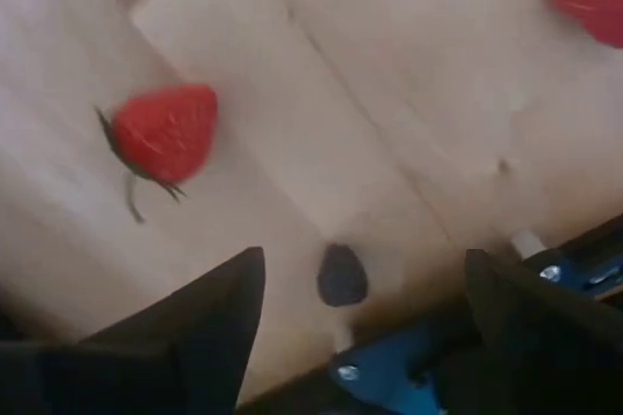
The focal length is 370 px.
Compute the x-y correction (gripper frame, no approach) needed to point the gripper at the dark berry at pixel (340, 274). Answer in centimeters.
Left 1.0 centimeters / down 3.9 centimeters.

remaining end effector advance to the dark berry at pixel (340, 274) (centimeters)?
About 6.4 centimeters.

